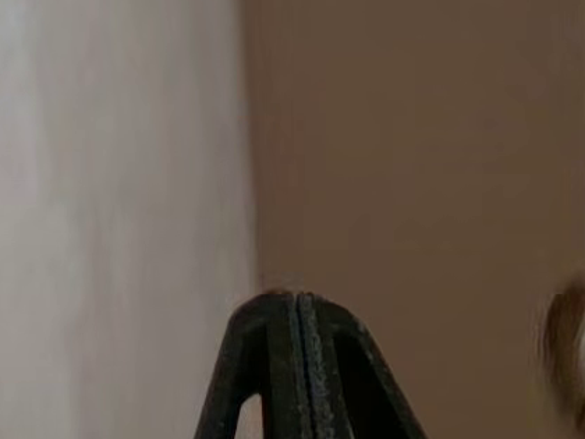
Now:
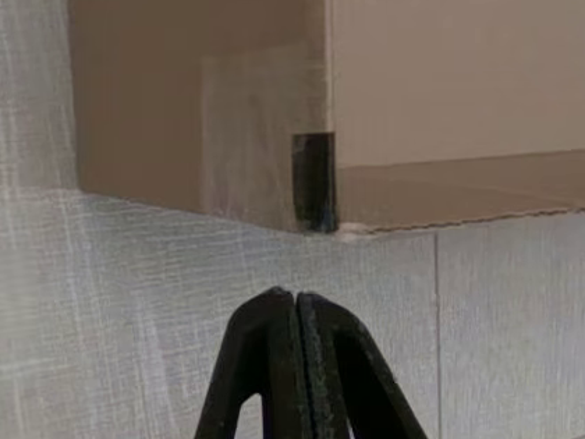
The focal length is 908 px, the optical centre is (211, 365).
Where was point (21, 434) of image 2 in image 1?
out of view
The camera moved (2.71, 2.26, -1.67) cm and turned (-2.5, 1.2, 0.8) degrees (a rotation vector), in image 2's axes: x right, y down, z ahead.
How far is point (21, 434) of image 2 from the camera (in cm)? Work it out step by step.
In image 1: out of view, so can't triangulate
Depth ≈ 26.7 cm
